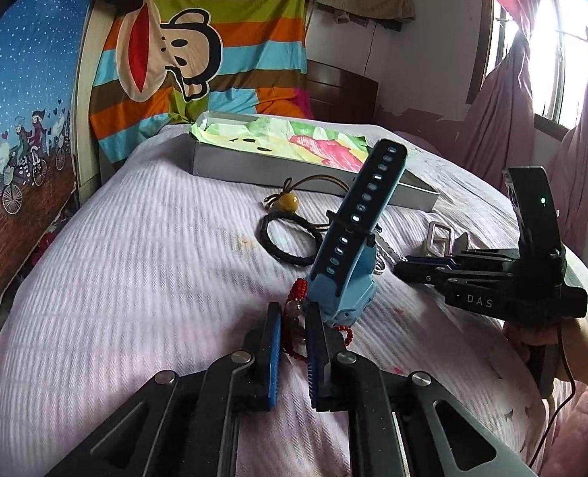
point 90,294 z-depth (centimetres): 8
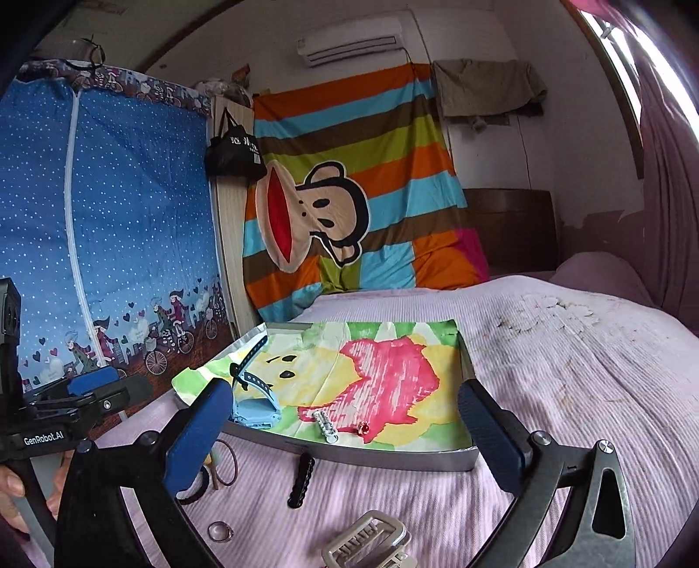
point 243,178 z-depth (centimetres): 138
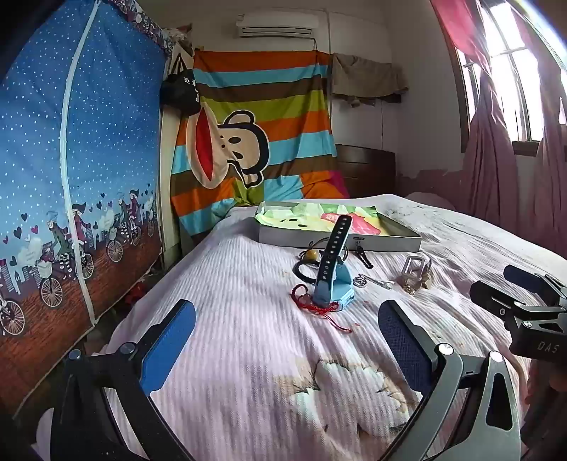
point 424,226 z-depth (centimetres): 53
